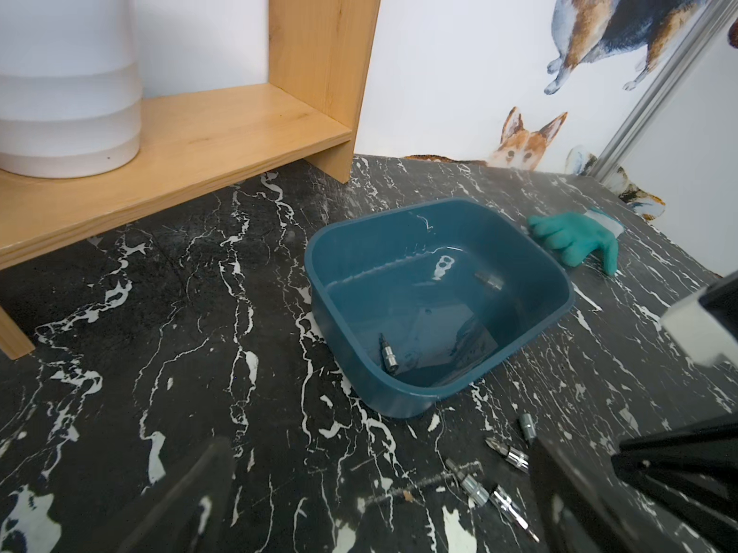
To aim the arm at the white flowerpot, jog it 188mm left and 101mm up.
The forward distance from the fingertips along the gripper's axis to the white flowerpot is 138mm.
